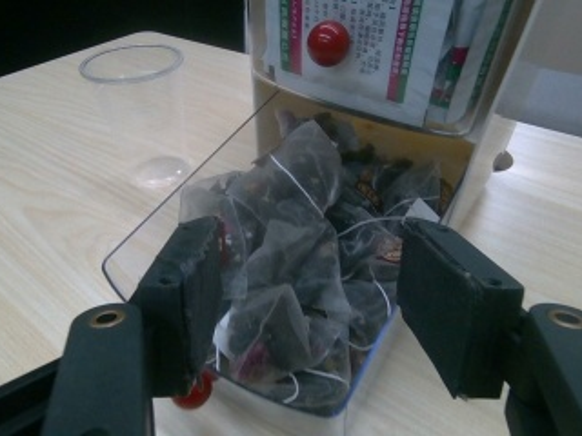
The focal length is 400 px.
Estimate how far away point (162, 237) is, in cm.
19.7
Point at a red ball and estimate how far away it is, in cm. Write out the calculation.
Location: (330, 35)
Opposite edges: (308, 43), (350, 43)
Span in the image = 350 − 308 = 42 px
Physical span ≈ 1.7 cm
Distance = focal length × physical span ÷ span in the image = 400 × 1.7 ÷ 42 = 16.2 cm
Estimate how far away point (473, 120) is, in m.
0.16
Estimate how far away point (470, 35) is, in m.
0.15
